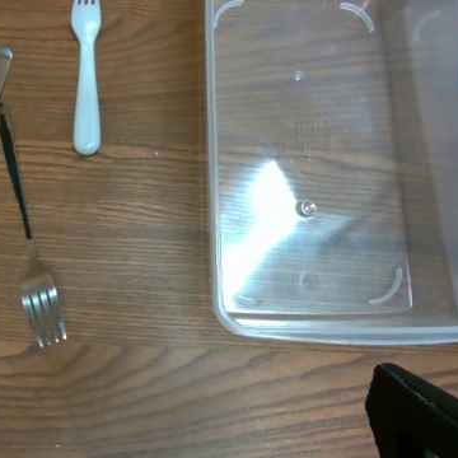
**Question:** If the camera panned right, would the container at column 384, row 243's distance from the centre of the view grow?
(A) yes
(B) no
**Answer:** B

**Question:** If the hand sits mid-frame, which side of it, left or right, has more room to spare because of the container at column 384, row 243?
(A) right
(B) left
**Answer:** B

